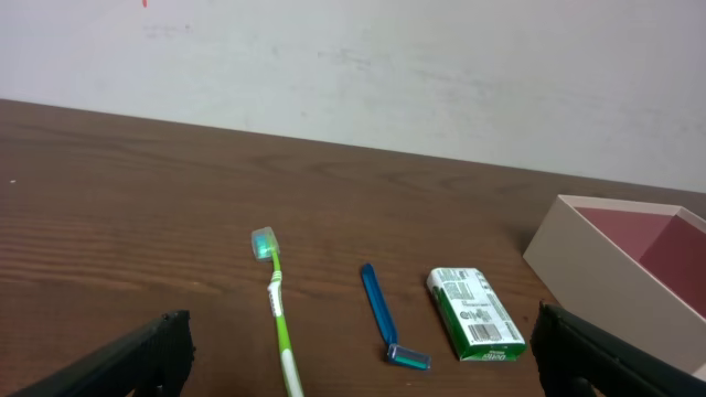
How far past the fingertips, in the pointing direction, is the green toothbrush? 0.219m
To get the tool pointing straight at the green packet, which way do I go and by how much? 0.104m to the right / 0.151m down
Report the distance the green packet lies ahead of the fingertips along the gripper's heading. 0.141m
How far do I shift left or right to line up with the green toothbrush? 0.086m to the left
